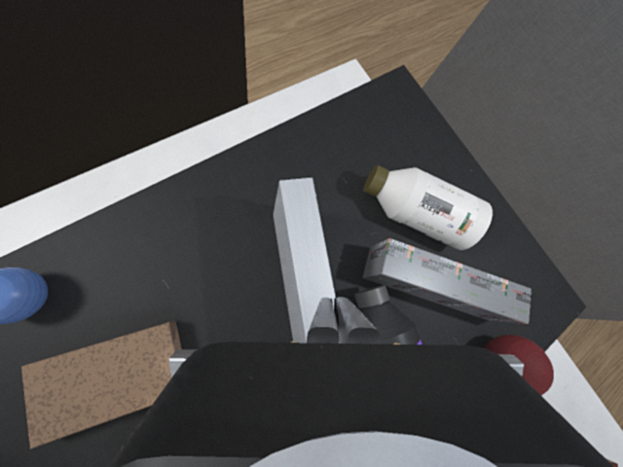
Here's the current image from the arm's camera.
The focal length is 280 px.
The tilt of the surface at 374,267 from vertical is 0 degrees.
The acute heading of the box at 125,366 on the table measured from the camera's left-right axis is 17 degrees.
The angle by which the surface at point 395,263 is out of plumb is 90 degrees.
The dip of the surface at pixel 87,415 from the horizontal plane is 0 degrees.
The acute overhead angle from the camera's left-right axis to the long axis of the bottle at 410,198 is 22 degrees.
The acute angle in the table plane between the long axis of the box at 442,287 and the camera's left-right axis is 17 degrees.
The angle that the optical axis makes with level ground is 73 degrees.
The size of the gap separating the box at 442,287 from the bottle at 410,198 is 2.3 cm.
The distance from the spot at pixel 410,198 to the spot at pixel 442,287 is 8.7 cm.
